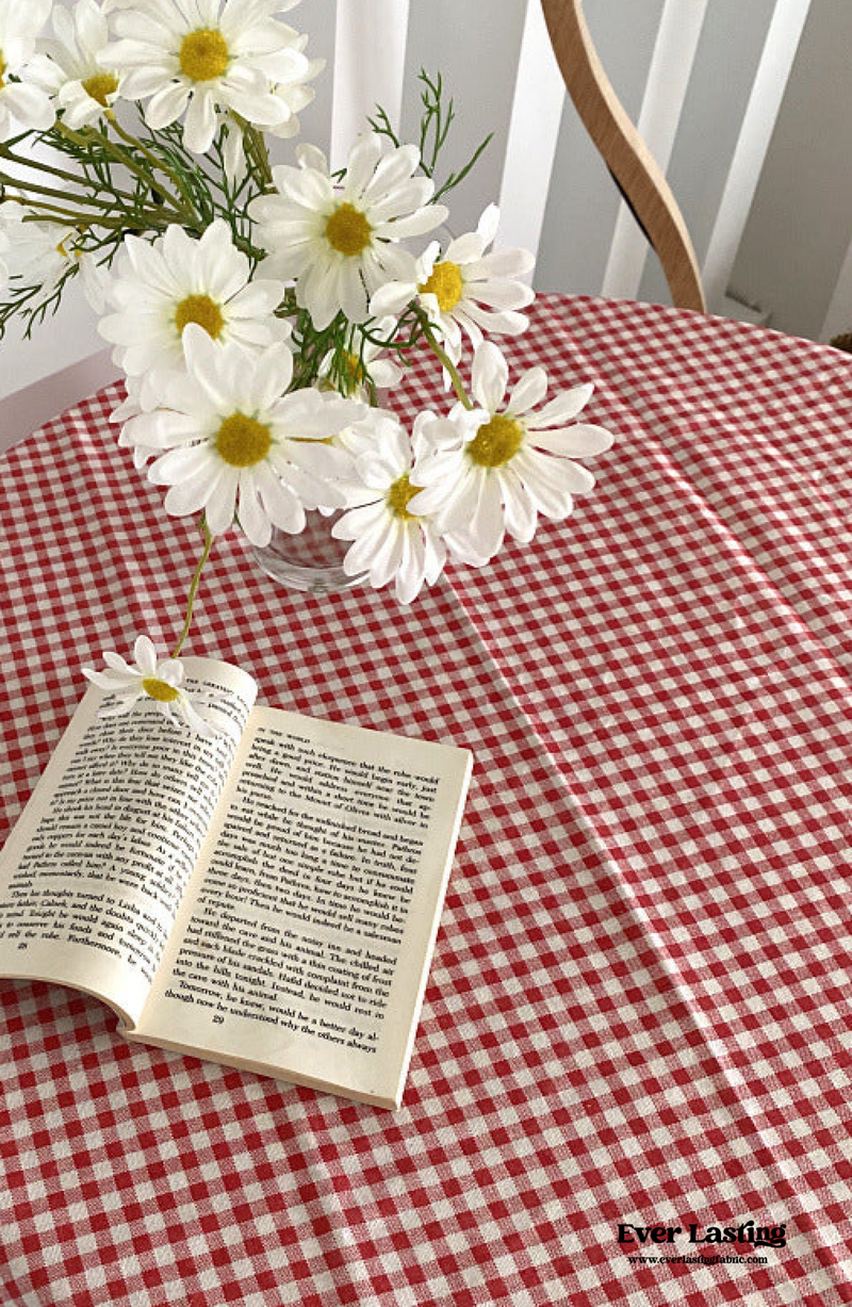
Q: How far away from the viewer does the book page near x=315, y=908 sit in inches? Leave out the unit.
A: 40.4
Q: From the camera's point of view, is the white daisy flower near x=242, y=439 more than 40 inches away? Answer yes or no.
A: no
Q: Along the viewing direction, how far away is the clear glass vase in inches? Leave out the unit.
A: 46.0
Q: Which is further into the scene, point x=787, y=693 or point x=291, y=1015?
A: point x=787, y=693
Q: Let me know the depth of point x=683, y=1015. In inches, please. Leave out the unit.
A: 39.6
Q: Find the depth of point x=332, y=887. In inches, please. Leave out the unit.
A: 40.7
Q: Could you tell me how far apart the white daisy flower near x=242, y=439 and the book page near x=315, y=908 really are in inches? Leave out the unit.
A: 10.7
